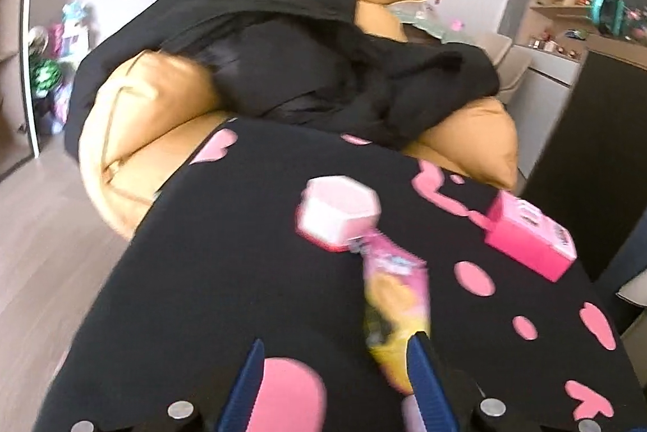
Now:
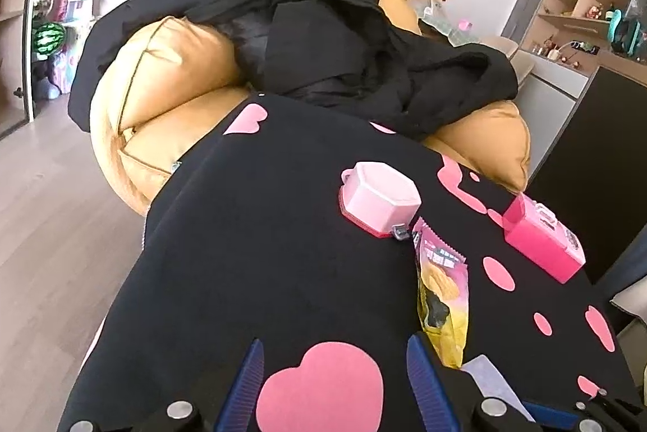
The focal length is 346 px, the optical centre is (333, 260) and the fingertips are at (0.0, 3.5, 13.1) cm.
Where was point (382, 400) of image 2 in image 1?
[324, 416]
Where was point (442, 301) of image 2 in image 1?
[394, 313]
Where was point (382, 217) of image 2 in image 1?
[334, 231]
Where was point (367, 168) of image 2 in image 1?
[322, 184]
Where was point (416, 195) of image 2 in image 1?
[375, 205]
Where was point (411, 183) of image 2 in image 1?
[371, 194]
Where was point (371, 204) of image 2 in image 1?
[323, 219]
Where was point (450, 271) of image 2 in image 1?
[406, 279]
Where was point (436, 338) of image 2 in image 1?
[383, 355]
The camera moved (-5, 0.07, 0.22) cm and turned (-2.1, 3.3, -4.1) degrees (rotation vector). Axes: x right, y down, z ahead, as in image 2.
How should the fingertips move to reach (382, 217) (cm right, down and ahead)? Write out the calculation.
Same point in image 1: (334, 231)
Lens distortion: small
With the camera's turn undone = (334, 231) rotated by (2.1, -3.3, 4.1) degrees = (317, 218)
Parallax in x = 317 - 382 = -65 px
Pixels from centre = 317 - 333 = -16 px
Depth = (focal length * move right - pixels from centre * move ahead) / parallax = (346 * (-5) - (-16) * 0.22) / (-65) = (-1730 - (-3.52)) / (-65) = -1726.48 / (-65) = 26.6 cm
Right of the camera = (x - centre x) * depth / focal length = (382 - 333) * 26.6 / 346 = 3.8 cm
Down from the camera = (y - centre y) * depth / focal length = (217 - 260) * 26.6 / 346 = -3.3 cm
Offset = (right, down, depth) - fingertips = (3.8, -3.3, 26.6) - (0.0, 3.5, 13.1) = (3.8, -6.8, 13.5) cm
Between the fingers? no
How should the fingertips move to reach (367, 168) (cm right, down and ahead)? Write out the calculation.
Same point in image 1: (322, 184)
Lens distortion: small
With the camera's turn undone = (322, 184) rotated by (2.1, -3.3, 4.1) degrees = (308, 169)
Parallax in x = 308 - 367 = -59 px
Pixels from centre = 308 - 333 = -25 px
Depth = (focal length * move right - pixels from centre * move ahead) / parallax = (346 * (-5) - (-25) * 0.22) / (-59) = (-1730 - (-5.5)) / (-59) = -1724.5 / (-59) = 29.2 cm
Right of the camera ≈ 3.0 cm
Down from the camera ≈ -8.0 cm
Offset = (right, down, depth) - fingertips = (3.0, -8.0, 29.2) - (0.0, 3.5, 13.1) = (3.0, -11.5, 16.1) cm
Between the fingers? no
